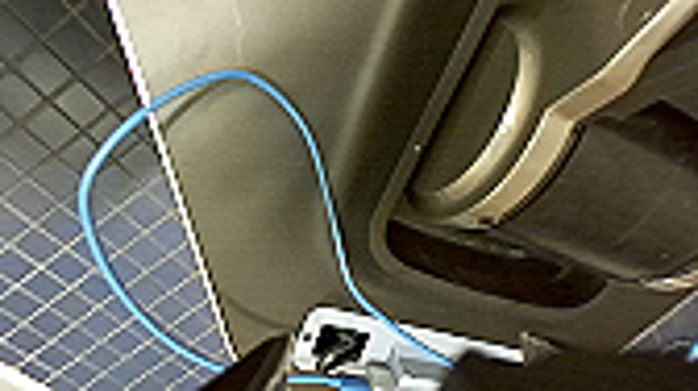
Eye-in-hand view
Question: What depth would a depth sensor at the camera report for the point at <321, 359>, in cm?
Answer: 25.8 cm

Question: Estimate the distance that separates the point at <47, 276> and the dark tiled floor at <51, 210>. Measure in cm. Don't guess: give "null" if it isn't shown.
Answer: 11.6 cm

